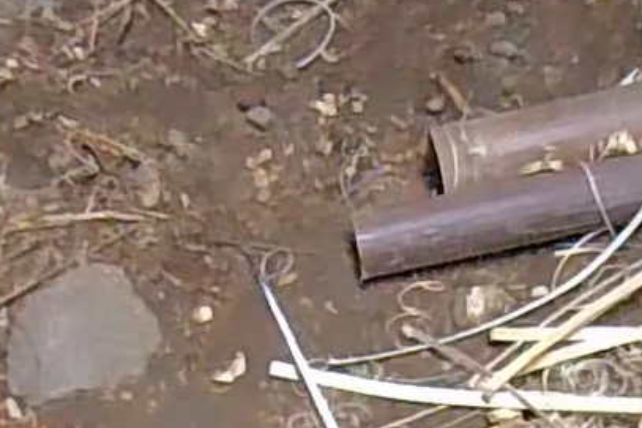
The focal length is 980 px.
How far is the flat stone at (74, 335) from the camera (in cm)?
87.9
